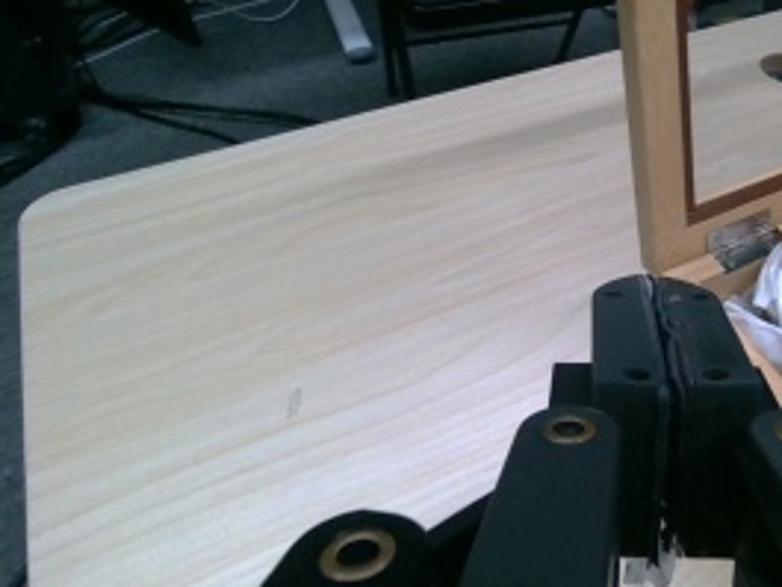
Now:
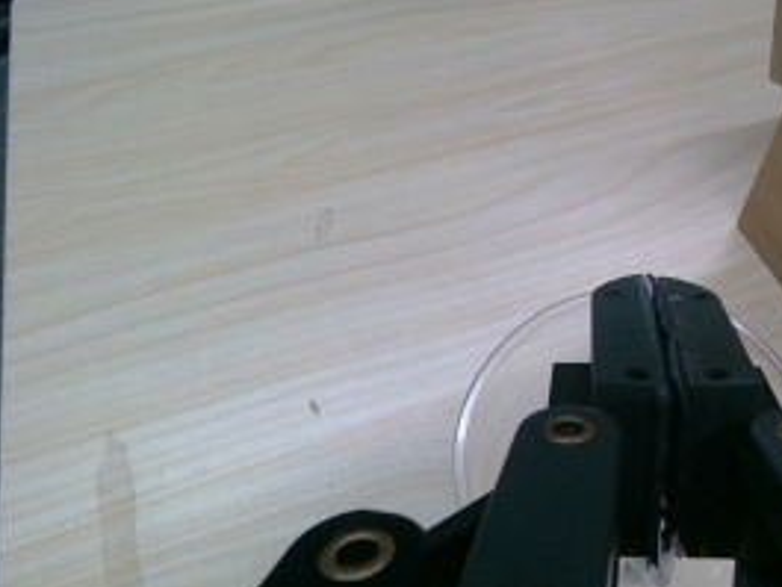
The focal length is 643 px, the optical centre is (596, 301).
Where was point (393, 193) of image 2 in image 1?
[351, 368]
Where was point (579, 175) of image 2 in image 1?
[507, 336]
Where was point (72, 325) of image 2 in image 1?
[86, 519]
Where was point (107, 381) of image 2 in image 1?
[118, 567]
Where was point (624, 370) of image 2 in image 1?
on the gripper
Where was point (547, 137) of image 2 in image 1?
[479, 303]
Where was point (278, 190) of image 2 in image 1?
[254, 376]
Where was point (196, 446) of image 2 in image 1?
out of view
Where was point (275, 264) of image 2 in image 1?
[255, 444]
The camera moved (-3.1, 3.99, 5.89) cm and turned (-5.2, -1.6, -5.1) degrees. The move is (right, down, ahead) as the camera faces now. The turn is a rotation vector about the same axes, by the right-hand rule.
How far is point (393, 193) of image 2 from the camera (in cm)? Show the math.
Match in image 1: (351, 368)
Lens distortion: small
Corrected for the turn = (351, 368) rotated by (5.2, 1.6, 5.1) degrees = (370, 288)
Shift in y = 288 − 193 = 95 px
Pixels from centre = 288 − 301 = -13 px
Depth = (focal length × move down − pixels from centre × move ahead) / shift = (643 × 3.99 − (-13) × 5.89) / 95 = (2565.57 − (-76.57)) / 95 = 2642.14 / 95 = 27.8 cm
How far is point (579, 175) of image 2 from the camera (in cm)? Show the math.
Match in image 1: (507, 336)
Lens distortion: small
Corrected for the turn = (507, 336) rotated by (5.2, 1.6, 5.1) degrees = (525, 270)
Shift in y = 270 − 175 = 95 px
Pixels from centre = 270 − 301 = -31 px
Depth = (focal length × move down − pixels from centre × move ahead) / shift = (643 × 3.99 − (-31) × 5.89) / 95 = (2565.57 − (-182.59)) / 95 = 2748.16 / 95 = 28.9 cm
